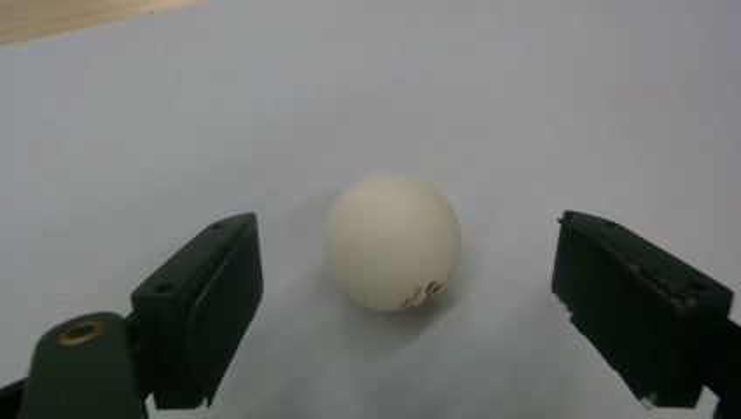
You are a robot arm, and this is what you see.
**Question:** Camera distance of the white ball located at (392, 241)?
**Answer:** Roughly 0.097 metres.

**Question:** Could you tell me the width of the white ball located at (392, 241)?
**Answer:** Roughly 0.037 metres.

